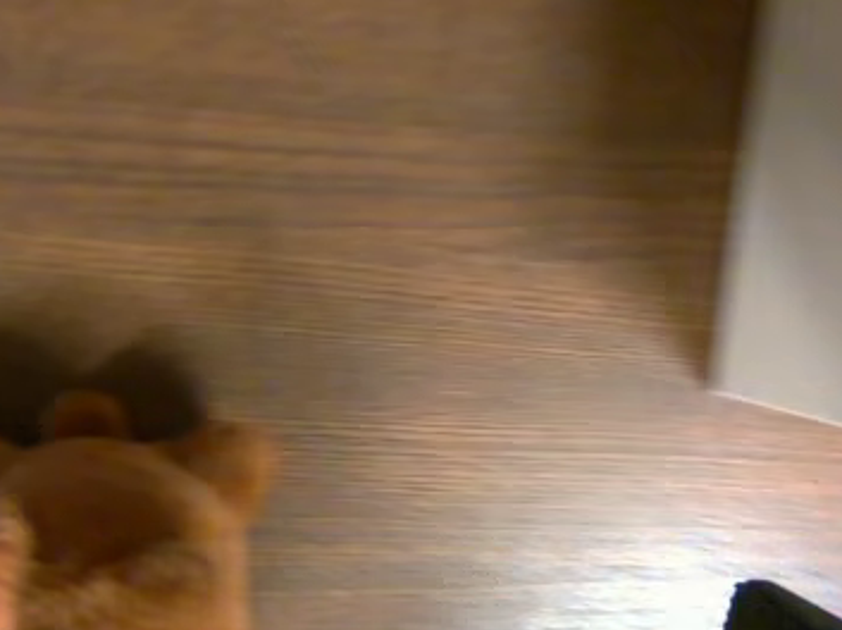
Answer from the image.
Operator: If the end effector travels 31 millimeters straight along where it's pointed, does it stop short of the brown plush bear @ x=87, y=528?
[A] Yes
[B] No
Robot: A
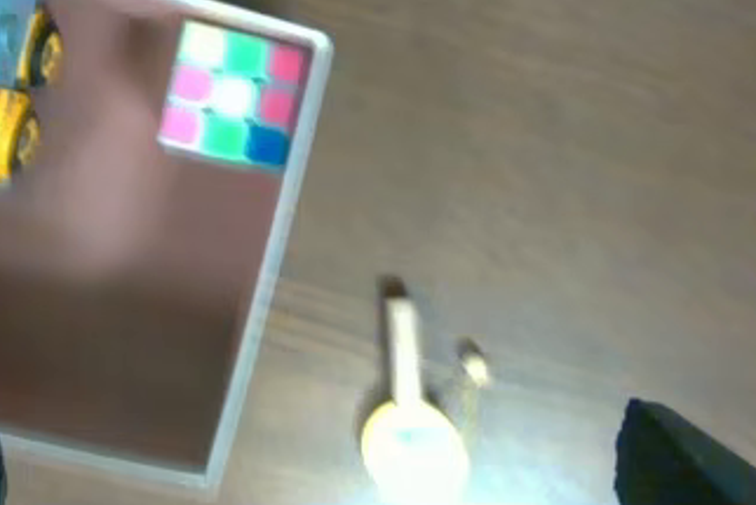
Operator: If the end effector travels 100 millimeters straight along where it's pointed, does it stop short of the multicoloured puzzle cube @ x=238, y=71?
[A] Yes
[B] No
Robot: A
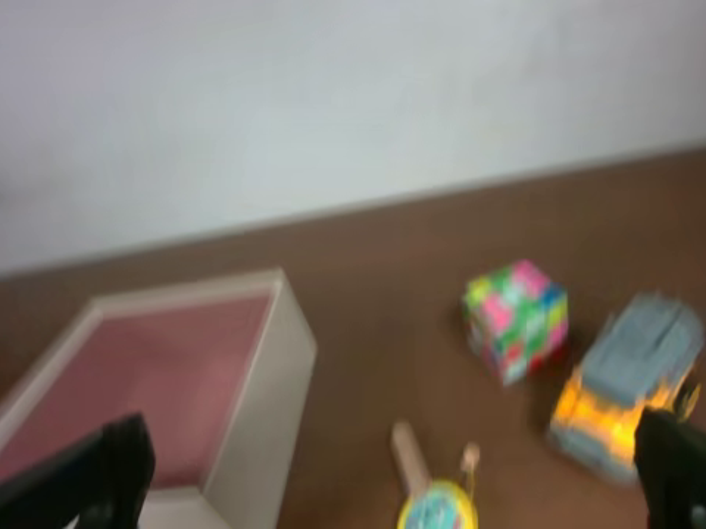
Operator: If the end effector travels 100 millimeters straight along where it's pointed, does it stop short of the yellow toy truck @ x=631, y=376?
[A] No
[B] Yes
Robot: B
